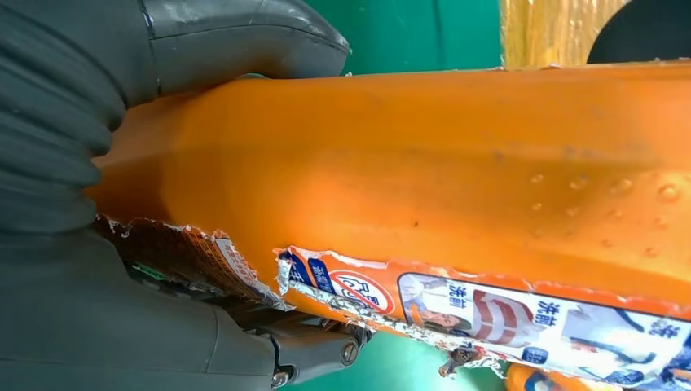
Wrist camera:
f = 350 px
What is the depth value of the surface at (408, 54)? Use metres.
0.286 m
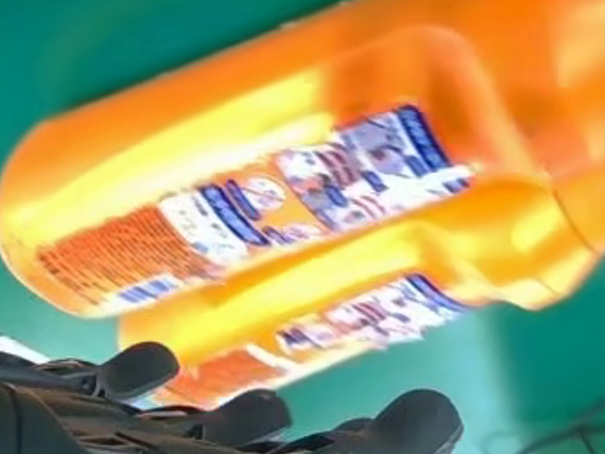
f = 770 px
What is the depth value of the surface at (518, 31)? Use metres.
0.212 m
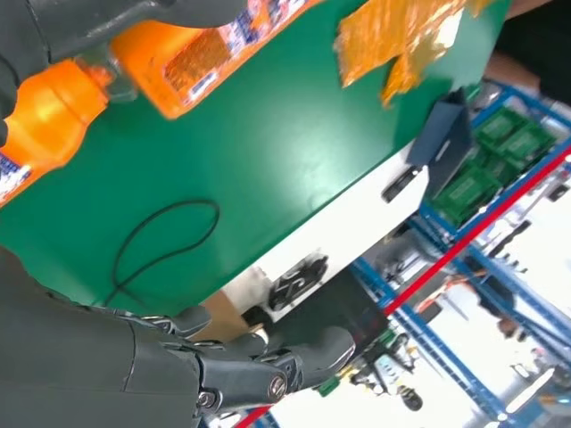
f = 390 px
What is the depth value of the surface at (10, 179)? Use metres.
0.290 m
